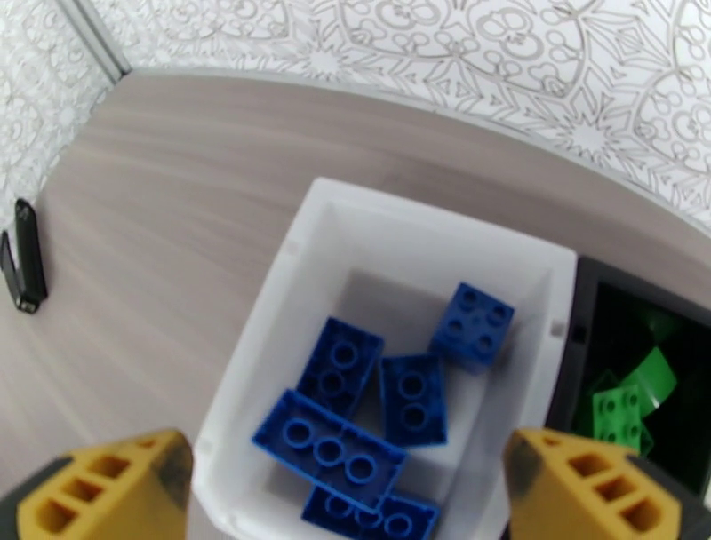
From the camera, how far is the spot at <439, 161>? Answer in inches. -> 9.9 in
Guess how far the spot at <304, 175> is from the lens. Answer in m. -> 0.261 m
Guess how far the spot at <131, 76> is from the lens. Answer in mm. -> 374 mm
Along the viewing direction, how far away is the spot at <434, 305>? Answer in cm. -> 21.0 cm
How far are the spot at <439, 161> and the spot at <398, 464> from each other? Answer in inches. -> 7.9 in
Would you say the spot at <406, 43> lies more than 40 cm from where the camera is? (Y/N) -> N
